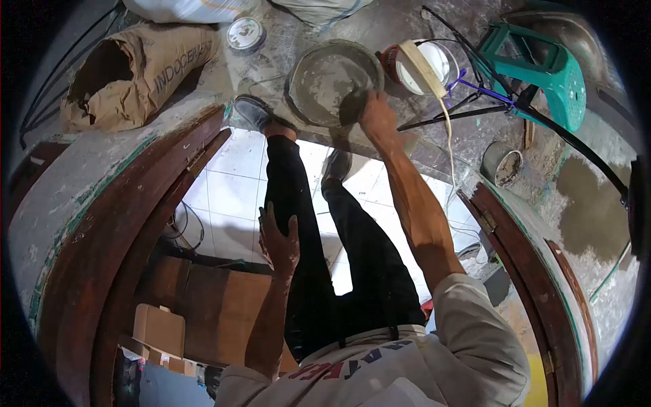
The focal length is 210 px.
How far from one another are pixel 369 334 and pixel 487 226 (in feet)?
2.566

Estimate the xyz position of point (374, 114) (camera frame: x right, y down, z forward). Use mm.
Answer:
(104, -208, 424)

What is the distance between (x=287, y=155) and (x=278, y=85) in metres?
0.282

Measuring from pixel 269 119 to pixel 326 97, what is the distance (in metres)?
0.214

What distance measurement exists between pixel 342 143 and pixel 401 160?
48.5 centimetres

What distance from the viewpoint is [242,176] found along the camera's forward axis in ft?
3.401

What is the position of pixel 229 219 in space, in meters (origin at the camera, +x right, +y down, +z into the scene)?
(-0.614, 0.070, 1.221)

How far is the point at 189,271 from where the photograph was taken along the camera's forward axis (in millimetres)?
1184

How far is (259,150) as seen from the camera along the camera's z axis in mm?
945

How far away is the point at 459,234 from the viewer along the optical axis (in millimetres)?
1500

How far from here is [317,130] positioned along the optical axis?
0.789 meters

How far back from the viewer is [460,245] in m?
1.604

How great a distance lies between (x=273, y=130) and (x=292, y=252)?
0.444 metres

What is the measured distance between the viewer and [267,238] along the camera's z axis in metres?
0.515

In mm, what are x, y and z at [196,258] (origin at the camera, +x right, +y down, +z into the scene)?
(-1035, 401, 1390)

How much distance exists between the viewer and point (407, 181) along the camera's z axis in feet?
1.208

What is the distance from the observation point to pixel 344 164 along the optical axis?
3.239 ft

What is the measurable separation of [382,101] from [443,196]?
102.3 cm
